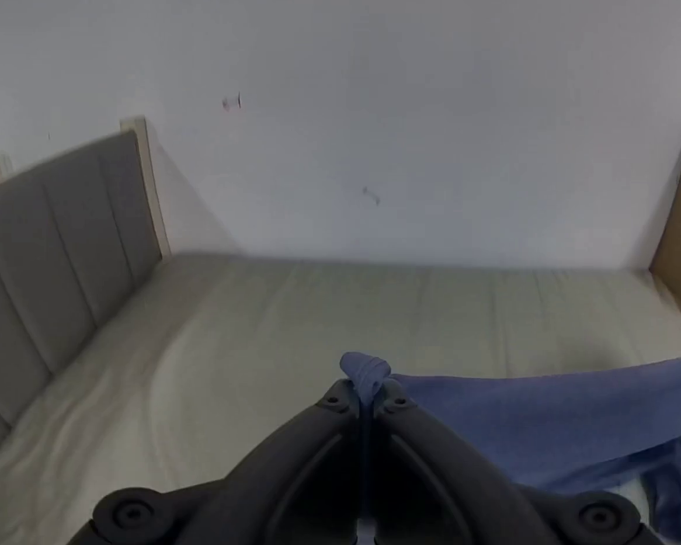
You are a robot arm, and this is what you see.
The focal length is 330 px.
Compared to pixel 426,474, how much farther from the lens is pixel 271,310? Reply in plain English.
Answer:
Close to 0.60 metres.
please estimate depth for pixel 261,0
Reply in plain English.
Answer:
0.55 metres, roughly.
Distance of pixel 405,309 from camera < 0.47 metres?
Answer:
No
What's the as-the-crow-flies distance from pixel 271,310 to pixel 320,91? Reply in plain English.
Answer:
Close to 0.48 metres.
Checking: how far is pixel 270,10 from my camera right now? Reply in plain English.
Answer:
It's about 0.56 metres away.
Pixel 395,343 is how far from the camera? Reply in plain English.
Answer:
Somewhere near 0.58 metres.
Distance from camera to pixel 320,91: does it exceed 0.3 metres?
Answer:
Yes
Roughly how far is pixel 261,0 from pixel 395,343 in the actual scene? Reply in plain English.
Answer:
It's about 0.76 metres.
